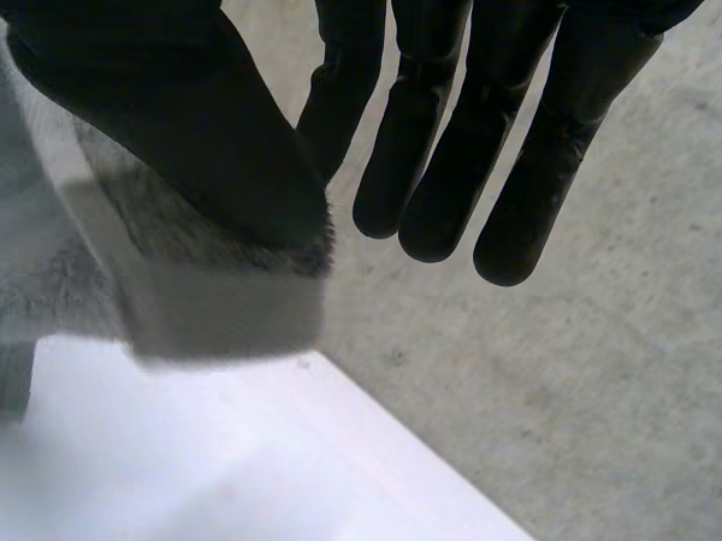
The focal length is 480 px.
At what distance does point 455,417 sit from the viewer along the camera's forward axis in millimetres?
674

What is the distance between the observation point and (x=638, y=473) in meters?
0.603

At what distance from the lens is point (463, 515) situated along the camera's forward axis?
0.598 metres

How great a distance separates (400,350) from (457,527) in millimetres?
239

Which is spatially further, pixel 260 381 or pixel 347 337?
pixel 347 337

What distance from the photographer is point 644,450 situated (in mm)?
601

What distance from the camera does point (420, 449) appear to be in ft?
2.178

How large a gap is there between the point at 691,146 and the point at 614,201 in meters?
0.106

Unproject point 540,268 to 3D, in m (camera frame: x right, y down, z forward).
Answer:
(0.240, -0.002, 0.633)

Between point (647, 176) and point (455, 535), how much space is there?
50.0cm

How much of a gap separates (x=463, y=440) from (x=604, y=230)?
34.4 centimetres

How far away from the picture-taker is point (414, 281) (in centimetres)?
68.6

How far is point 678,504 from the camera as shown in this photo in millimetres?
591

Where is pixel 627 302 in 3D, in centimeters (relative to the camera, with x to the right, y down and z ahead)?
(34.0, 4.1, 60.2)

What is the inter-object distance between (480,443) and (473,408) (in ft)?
0.164

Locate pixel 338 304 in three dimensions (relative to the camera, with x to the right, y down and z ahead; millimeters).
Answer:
(-34, 52, 724)

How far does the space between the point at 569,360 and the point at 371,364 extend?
276 mm

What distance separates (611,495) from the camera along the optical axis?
2.014 ft

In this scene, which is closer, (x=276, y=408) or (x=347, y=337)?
(x=276, y=408)

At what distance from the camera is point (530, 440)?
0.643 metres
